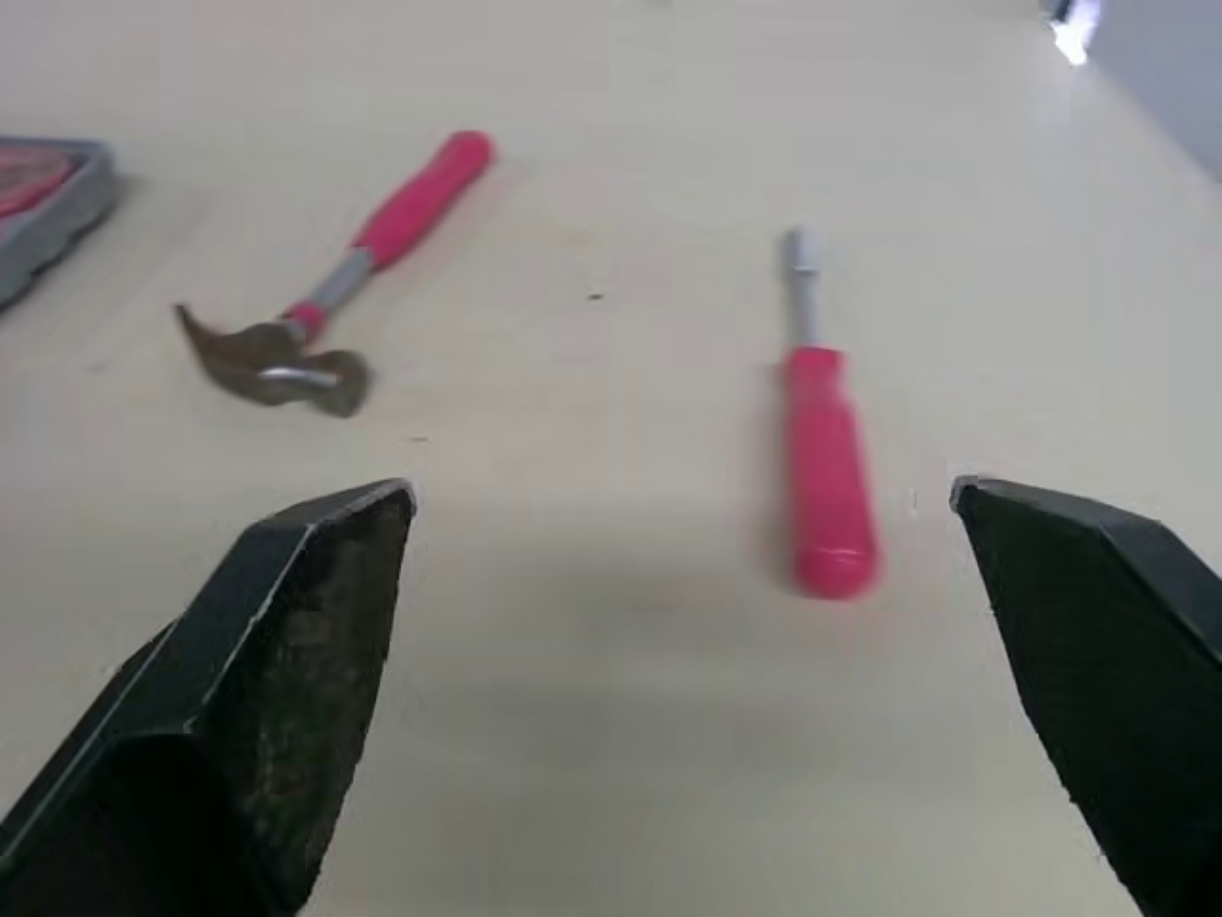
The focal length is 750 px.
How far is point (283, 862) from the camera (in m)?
0.064
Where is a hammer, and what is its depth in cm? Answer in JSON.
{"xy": [260, 363], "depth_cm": 23.6}
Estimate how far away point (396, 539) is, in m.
0.094
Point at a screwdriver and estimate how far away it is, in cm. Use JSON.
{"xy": [829, 501], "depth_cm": 18.8}
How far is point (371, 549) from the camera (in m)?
0.085
